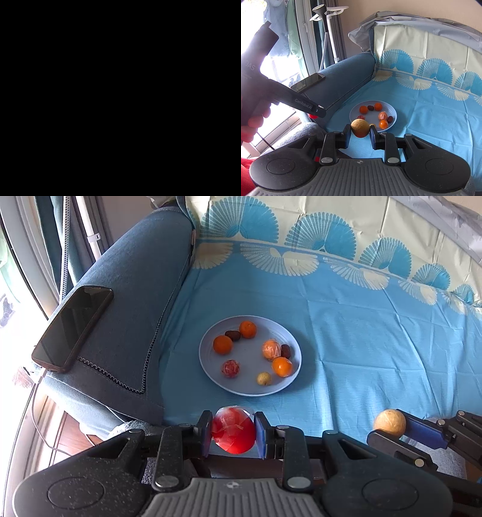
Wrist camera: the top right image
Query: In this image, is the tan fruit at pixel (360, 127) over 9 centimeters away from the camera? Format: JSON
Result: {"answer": true}
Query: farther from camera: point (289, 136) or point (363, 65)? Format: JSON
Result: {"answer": "point (363, 65)"}
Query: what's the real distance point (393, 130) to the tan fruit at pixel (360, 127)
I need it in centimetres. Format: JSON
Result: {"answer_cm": 32.5}
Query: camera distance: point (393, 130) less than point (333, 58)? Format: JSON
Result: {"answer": true}
